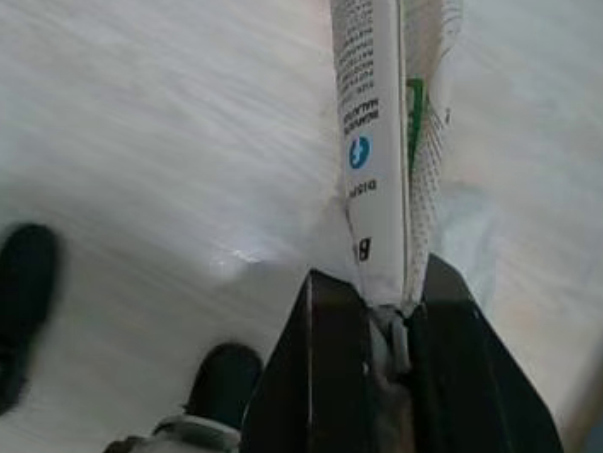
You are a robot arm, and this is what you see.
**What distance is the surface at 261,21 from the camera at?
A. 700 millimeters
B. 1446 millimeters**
A

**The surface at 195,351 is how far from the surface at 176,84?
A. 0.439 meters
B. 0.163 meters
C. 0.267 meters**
C

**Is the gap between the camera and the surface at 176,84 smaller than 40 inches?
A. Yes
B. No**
A

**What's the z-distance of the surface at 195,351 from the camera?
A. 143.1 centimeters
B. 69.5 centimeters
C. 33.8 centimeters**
B

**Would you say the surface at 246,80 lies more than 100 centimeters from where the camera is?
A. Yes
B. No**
B

